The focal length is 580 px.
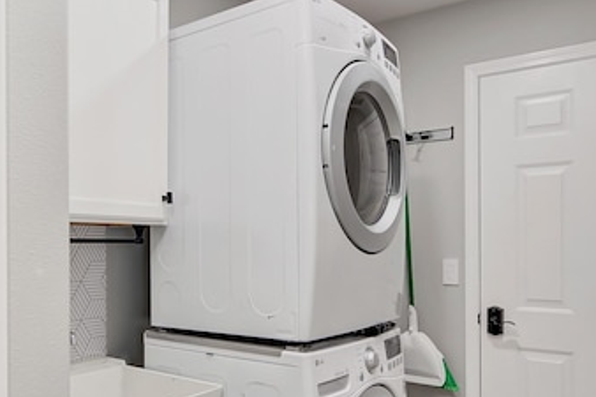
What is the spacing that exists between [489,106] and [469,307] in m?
0.95

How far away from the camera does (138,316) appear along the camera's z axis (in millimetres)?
2153

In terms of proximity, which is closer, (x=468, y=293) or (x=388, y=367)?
(x=388, y=367)

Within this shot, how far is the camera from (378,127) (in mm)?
2028

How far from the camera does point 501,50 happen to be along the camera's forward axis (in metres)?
2.86

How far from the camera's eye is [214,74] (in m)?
1.83

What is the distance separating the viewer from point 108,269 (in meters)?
2.05

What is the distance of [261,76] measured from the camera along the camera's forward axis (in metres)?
1.72

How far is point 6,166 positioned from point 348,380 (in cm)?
116

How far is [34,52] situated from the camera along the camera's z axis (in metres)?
1.04

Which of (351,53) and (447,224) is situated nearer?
(351,53)

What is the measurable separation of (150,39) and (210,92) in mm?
247

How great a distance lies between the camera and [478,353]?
2.79 metres

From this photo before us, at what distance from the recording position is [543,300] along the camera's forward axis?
2.67 meters

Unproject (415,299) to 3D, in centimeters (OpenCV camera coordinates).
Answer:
(59, 52, 300)

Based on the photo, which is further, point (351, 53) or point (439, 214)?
point (439, 214)

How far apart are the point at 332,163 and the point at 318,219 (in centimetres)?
17

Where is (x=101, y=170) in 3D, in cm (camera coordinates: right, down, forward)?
(-56, -8, 163)

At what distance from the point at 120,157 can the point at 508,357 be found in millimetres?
2005

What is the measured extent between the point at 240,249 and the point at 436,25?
1.84 m

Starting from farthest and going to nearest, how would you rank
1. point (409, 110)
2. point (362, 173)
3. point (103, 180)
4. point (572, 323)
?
point (409, 110) > point (572, 323) > point (362, 173) > point (103, 180)

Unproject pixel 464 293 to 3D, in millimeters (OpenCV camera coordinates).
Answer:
(796, 467, 2855)

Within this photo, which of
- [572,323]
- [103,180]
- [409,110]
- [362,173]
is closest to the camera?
[103,180]
